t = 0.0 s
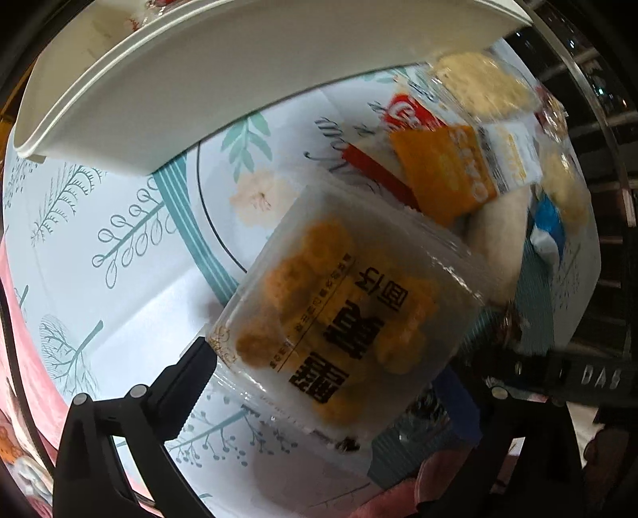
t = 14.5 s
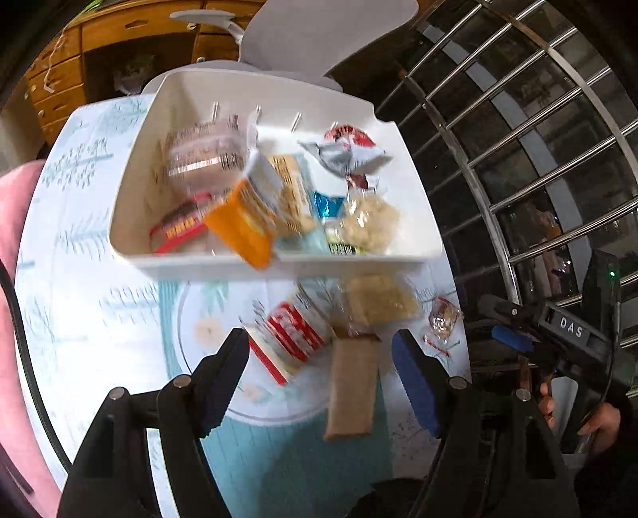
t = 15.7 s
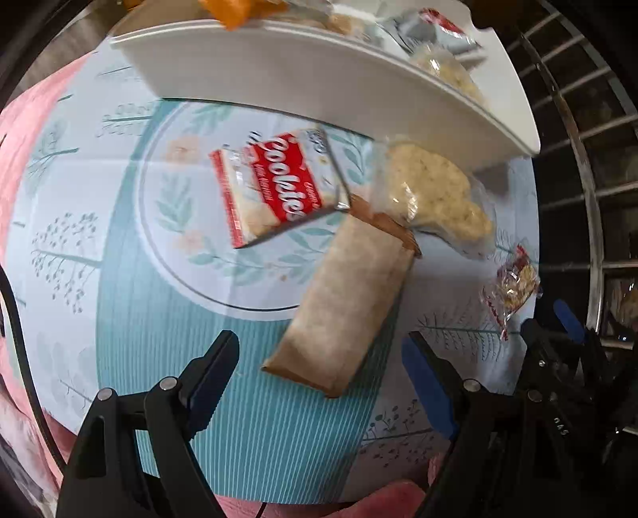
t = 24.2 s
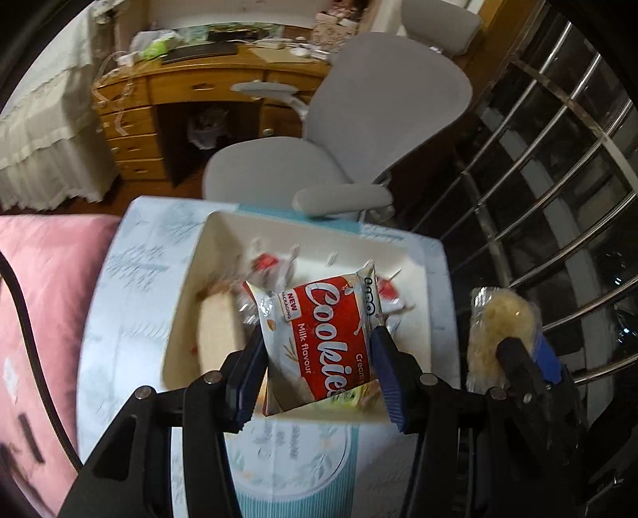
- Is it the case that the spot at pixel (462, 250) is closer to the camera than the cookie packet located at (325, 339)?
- No
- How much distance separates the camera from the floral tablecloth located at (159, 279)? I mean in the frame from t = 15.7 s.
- 5.8 inches
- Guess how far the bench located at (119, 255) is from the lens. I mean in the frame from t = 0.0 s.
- 4.5 inches
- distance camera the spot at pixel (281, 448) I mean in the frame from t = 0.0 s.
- 5.4 inches
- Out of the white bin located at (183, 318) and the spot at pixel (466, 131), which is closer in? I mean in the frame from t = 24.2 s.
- The white bin located at (183, 318)
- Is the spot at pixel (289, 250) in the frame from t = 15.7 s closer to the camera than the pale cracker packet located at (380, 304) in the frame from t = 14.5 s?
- Yes
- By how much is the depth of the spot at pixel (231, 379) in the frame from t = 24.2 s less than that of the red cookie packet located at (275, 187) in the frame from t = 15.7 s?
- 2.9 inches
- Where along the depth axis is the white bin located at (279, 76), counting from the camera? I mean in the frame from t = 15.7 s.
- 4.7 inches
